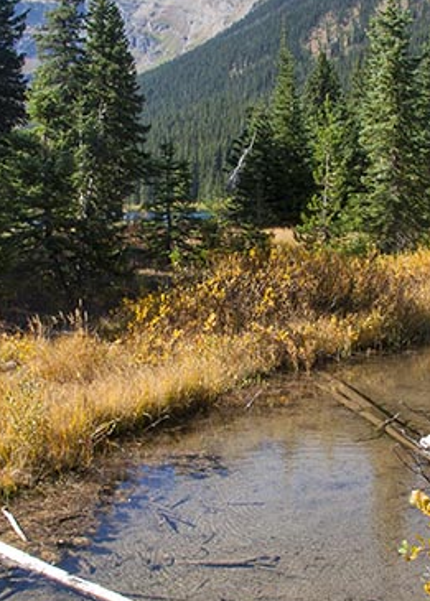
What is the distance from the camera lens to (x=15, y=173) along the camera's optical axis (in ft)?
55.2

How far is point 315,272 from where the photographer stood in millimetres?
18234

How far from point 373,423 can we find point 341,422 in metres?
0.47

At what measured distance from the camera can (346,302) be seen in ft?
60.2

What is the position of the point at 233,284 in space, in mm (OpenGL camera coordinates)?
(355, 313, -16594)

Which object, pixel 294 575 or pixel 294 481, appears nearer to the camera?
pixel 294 575

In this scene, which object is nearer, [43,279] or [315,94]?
[43,279]

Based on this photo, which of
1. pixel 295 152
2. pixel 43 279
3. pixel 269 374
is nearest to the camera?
pixel 269 374

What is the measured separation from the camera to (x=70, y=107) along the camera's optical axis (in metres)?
21.7

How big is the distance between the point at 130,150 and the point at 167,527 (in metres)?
15.6

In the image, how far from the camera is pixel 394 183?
2686 centimetres

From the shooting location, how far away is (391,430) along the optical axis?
1138cm

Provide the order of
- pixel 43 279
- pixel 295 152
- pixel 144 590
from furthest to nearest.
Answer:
pixel 295 152 > pixel 43 279 > pixel 144 590

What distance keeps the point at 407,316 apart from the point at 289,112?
19377 mm

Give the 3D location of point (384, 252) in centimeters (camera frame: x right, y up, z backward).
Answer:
(533, 148, -2668)

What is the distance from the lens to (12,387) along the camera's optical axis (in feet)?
34.2

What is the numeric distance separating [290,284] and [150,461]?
7.69 metres

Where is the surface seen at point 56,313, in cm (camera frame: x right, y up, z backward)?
(-328, -28, -1759)

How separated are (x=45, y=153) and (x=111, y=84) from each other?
540 centimetres

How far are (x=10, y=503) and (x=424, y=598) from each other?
13.9 feet

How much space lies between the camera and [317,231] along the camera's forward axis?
26.5 meters

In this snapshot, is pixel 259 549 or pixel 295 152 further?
pixel 295 152

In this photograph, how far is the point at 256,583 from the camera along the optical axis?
22.2ft
